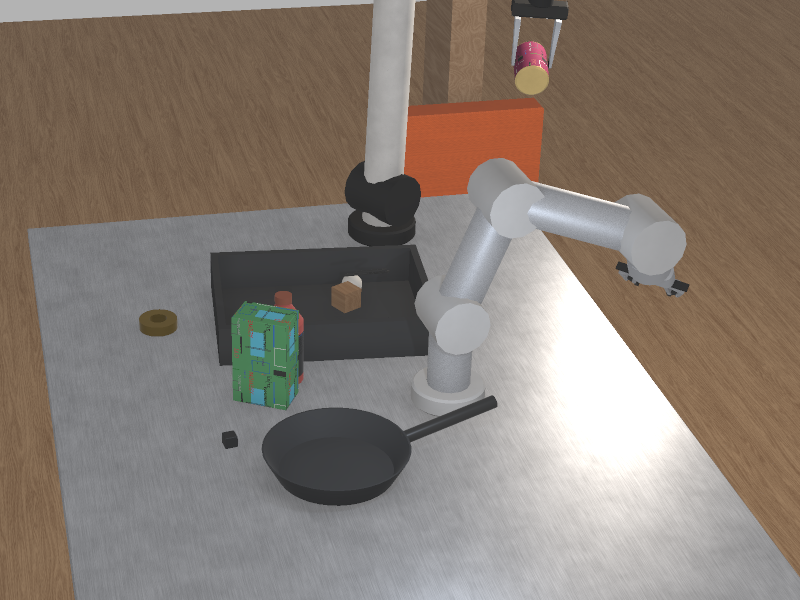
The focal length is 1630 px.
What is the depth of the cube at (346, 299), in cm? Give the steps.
Real size: about 6.0 cm
Edge pixels: (346, 281), (346, 312)
Size in the image = 312 - 281 = 31 px
Depth = focal length * real size / size in the image = 1630 * 6.0 / 31 = 315.5 cm
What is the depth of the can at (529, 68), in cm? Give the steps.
Real size: about 7.1 cm
Edge pixels: (514, 68), (547, 68)
Size in the image = 547 - 514 = 33 px
Depth = focal length * real size / size in the image = 1630 * 7.1 / 33 = 350.7 cm
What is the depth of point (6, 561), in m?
3.787
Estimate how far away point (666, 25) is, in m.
7.311
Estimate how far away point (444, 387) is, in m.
2.787
